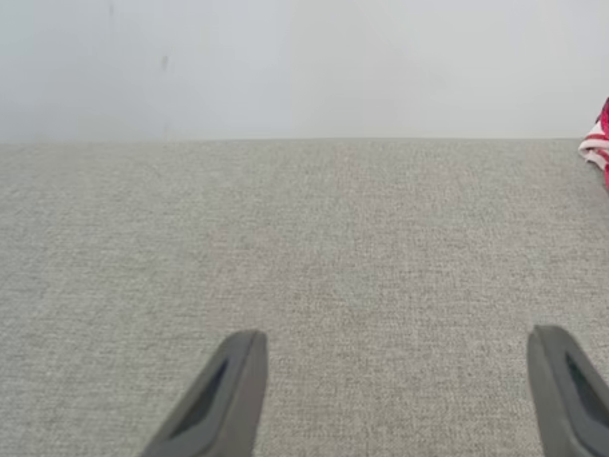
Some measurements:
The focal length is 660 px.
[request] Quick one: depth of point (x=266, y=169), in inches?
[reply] 13.1 in
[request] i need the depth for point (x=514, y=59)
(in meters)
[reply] 0.506 m
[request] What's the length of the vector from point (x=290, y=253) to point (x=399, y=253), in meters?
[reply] 0.041 m
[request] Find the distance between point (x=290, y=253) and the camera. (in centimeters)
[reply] 25.0 cm
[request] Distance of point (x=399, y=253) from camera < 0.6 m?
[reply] yep
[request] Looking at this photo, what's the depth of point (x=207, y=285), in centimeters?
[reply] 23.4 cm
